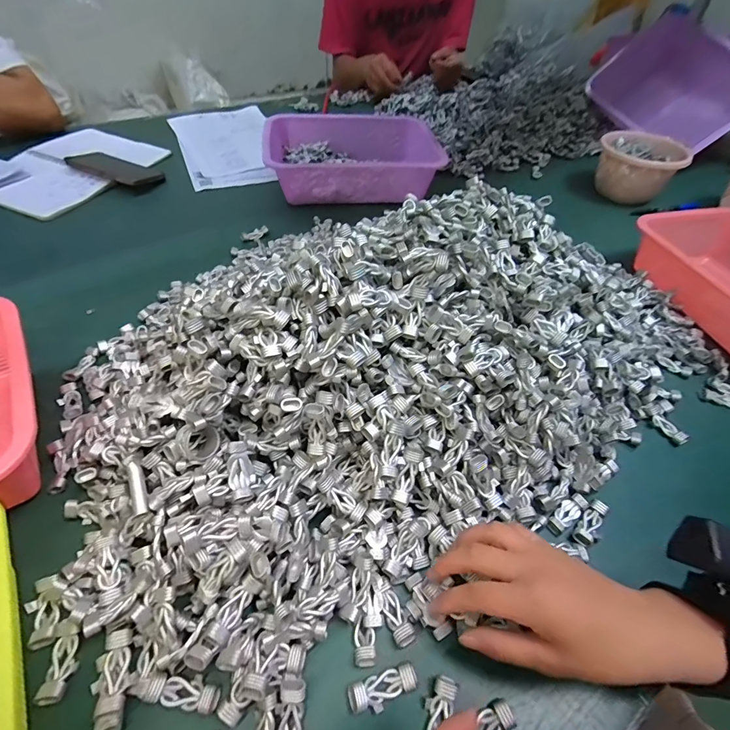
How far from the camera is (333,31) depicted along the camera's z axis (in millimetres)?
1069

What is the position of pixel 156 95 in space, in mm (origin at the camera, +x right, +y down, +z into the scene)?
(-765, -987, 1417)

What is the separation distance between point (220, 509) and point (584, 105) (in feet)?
3.510

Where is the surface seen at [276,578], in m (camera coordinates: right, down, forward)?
(-0.061, 0.147, 0.265)

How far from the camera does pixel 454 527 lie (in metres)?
0.302

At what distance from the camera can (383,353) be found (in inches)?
13.63

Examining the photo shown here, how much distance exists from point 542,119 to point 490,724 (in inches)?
39.13

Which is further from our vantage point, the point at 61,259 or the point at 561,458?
the point at 61,259

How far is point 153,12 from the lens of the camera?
4.838ft

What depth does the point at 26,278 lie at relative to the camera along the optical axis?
1.768 feet

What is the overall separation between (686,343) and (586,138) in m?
0.634

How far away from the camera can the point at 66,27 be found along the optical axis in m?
1.397

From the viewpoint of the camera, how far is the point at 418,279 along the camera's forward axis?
339 millimetres

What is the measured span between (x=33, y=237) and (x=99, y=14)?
1.480 m

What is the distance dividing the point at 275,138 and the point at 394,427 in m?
0.636

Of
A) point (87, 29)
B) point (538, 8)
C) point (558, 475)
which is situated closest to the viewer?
point (558, 475)

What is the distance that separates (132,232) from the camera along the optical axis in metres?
0.608

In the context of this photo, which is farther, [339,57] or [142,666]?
[339,57]

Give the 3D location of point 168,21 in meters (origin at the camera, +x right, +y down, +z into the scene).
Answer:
(-0.764, -1.339, 1.506)

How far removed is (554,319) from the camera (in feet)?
1.255

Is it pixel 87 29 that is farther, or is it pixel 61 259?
pixel 87 29

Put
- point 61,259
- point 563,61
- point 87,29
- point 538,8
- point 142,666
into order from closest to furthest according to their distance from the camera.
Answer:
point 142,666 < point 61,259 < point 563,61 < point 538,8 < point 87,29

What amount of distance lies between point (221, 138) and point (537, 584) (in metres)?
0.928
